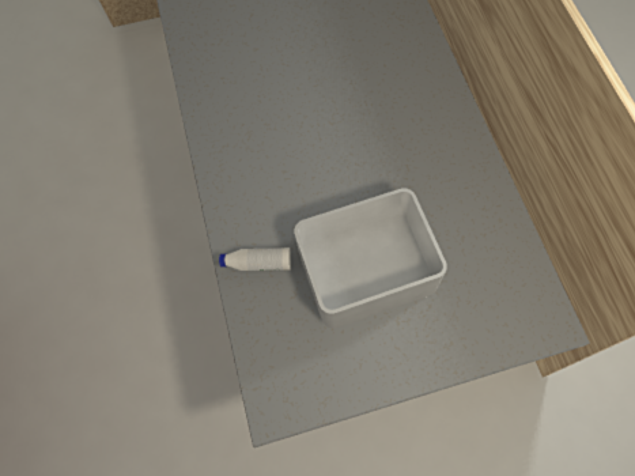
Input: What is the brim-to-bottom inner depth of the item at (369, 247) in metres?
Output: 0.113
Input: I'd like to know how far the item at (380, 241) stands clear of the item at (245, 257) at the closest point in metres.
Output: 0.018
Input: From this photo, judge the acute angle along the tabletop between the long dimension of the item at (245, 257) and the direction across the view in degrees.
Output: 0
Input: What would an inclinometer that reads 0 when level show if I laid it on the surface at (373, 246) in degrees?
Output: 0
